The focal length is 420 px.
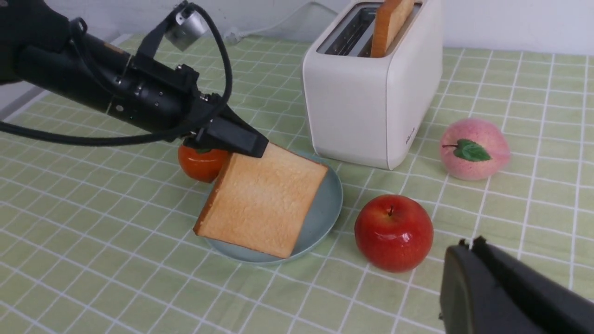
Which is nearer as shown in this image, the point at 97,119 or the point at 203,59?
the point at 97,119

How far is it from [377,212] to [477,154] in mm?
147

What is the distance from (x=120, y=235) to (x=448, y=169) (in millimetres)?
442

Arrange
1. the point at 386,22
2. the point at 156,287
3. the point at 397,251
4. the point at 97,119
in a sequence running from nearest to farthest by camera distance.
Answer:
the point at 397,251 → the point at 386,22 → the point at 156,287 → the point at 97,119

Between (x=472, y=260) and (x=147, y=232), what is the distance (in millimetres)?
540

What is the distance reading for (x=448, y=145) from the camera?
515mm

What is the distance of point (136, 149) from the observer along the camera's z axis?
720 mm

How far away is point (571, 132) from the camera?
0.560 m

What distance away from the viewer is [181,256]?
53.0 cm

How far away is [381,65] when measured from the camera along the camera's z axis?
458mm

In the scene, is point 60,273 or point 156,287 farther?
point 60,273

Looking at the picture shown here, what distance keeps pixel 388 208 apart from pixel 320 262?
0.107 meters

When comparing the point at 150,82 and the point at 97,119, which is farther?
the point at 97,119

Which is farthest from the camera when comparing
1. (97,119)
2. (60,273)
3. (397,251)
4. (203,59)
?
(203,59)

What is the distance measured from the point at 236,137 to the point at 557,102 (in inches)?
18.73

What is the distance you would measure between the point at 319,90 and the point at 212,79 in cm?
41.6

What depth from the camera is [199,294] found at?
48.5cm

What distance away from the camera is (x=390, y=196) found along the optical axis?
445mm

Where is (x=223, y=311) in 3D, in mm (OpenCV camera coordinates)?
(-90, 151, 462)

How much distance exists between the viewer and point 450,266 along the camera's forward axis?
0.330ft

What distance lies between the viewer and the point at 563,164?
524 millimetres

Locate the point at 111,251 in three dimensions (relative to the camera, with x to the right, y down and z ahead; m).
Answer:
(-0.258, 0.101, 0.560)

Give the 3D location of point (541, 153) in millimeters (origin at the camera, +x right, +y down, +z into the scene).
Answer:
(302, -27, 544)
